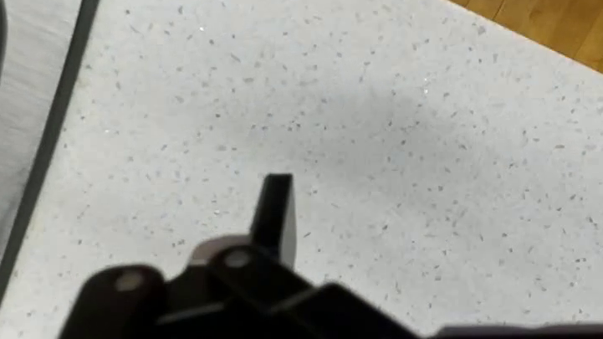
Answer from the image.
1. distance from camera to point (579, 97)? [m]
0.286 m
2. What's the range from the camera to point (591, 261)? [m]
0.317 m
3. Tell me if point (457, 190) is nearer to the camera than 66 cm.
yep
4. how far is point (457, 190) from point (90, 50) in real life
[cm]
19.0 cm
